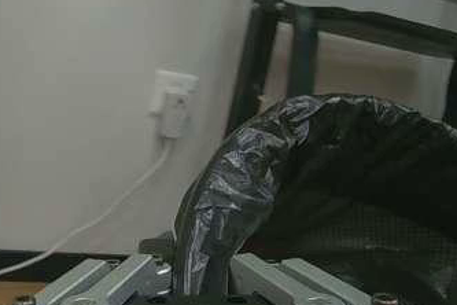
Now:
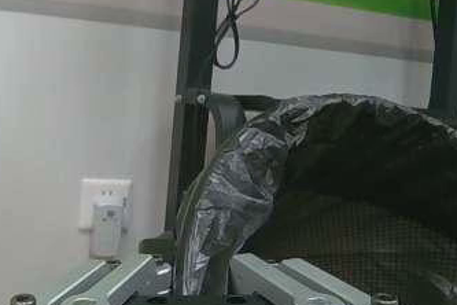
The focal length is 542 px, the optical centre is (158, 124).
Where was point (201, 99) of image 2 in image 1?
[279, 6]
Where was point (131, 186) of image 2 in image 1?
[198, 83]
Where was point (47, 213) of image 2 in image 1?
[124, 96]
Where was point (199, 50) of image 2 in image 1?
out of view
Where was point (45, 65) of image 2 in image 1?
out of view
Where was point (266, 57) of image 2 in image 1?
out of view
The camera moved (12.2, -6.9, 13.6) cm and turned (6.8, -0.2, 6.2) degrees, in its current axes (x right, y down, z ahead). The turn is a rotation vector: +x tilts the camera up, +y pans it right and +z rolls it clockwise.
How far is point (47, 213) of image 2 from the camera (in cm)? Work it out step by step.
Match in image 1: (124, 96)
Lens distortion: small
With the camera's turn undone = (124, 96) rotated by (-6.8, 0.2, -6.2) degrees = (127, 164)
Shift in x = 127 - 47 = 80 px
Pixels from centre = 127 - 158 = -31 px
Depth = (focal length × move right - pixels from centre × move ahead) / shift = (542 × 12.2 - (-31) × 13.6) / 80 = (6612.4 - (-421.6)) / 80 = 7034 / 80 = 87.9 cm
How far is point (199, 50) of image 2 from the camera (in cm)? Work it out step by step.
Match in image 1: out of view, so can't triangulate
Estimated depth ≈ 78.6 cm
